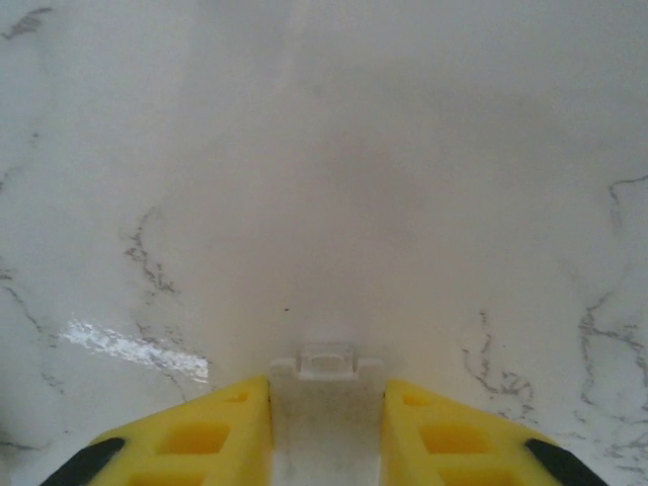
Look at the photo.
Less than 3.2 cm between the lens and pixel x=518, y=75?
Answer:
nope
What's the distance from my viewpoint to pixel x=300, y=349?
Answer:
9.2 cm
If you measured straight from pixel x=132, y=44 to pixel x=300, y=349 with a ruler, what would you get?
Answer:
7.2 cm
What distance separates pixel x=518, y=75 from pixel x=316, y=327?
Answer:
6.6 cm
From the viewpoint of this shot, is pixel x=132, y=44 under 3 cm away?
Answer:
nope
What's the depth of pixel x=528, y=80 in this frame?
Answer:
7.6 cm
